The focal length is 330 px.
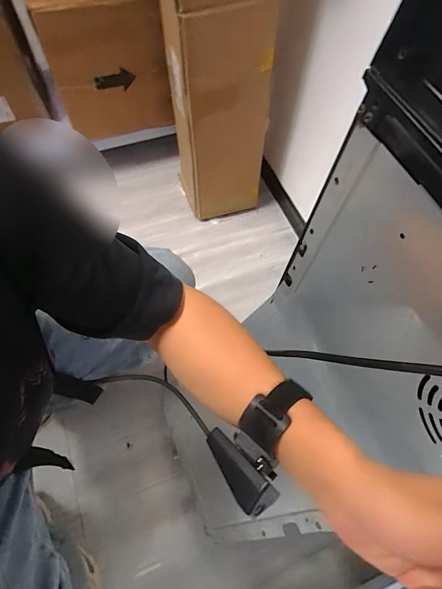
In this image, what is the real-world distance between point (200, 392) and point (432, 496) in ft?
0.619

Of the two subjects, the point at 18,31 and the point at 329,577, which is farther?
the point at 18,31

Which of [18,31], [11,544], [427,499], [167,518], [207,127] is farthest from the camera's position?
[18,31]

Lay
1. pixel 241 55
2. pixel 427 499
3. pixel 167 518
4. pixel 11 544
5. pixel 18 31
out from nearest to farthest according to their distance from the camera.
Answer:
pixel 427 499, pixel 11 544, pixel 241 55, pixel 167 518, pixel 18 31

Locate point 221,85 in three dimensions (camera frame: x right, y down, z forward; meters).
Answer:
(0.001, -0.450, 0.718)

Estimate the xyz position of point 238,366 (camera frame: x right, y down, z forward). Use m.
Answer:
(0.015, 0.063, 0.293)

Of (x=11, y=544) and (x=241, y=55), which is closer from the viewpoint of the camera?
(x=11, y=544)

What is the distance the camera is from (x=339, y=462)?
0.226 metres

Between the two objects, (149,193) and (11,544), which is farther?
(149,193)

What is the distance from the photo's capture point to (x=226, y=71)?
684 millimetres

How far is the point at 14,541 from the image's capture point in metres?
0.379

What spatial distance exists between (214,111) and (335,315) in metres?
0.601

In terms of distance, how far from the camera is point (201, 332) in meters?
0.307

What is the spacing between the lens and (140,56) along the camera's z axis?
0.839 m

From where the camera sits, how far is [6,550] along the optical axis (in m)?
0.365

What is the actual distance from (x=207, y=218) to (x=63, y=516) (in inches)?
33.46

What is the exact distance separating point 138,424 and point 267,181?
0.814 metres

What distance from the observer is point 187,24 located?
0.592m

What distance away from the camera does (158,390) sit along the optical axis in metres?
0.837

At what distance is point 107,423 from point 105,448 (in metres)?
0.053

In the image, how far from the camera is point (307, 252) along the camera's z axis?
384 millimetres

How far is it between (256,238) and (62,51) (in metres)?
0.690

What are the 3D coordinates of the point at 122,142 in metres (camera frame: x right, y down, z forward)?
(-0.313, -0.482, 1.053)
